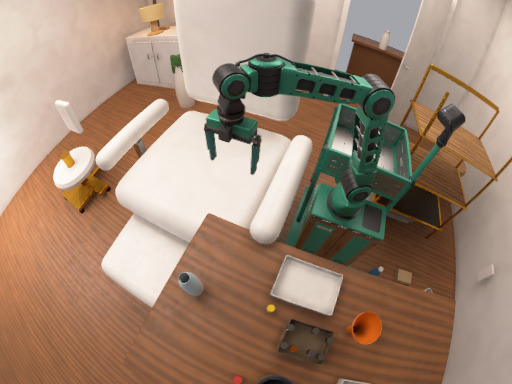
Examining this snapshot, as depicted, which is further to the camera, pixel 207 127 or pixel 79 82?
pixel 79 82

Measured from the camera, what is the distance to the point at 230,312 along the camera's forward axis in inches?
30.51

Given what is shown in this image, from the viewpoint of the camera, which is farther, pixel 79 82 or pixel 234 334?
pixel 79 82

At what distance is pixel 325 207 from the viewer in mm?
1071

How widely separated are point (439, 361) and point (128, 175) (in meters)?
2.000

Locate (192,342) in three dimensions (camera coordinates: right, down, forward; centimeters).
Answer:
(-24.0, 56.8, 69.4)

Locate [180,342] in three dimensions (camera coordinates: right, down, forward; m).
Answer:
(-0.287, 0.573, 0.689)

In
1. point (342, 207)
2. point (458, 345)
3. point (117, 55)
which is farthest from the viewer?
point (117, 55)

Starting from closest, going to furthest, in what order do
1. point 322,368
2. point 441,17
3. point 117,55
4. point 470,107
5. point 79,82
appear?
point 322,368 → point 441,17 → point 470,107 → point 79,82 → point 117,55

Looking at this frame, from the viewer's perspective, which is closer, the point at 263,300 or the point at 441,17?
the point at 263,300

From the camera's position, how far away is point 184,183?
3.997 ft

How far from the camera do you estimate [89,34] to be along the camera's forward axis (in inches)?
83.43

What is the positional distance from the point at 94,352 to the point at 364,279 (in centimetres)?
196.9

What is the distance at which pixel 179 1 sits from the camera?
2.959ft

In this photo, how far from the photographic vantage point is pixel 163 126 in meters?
2.588

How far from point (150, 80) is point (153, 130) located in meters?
1.308

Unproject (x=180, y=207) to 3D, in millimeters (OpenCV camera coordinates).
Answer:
(-394, 81, 1128)

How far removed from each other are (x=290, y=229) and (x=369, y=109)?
1271mm

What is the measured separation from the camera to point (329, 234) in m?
1.130

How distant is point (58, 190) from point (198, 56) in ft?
7.589

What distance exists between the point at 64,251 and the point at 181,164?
1.616 m

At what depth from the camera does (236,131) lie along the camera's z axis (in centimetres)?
54.4

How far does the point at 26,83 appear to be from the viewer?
1.559 metres
